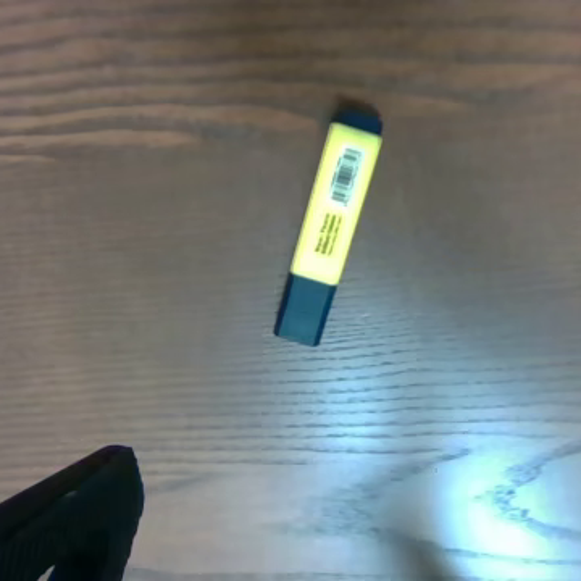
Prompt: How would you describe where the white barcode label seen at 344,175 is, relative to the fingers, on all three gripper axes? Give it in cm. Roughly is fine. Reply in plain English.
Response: Seen from the gripper's frame, the fingertips reach the white barcode label seen at 344,175 by moving 1 cm to the left, 1 cm up and 18 cm forward.

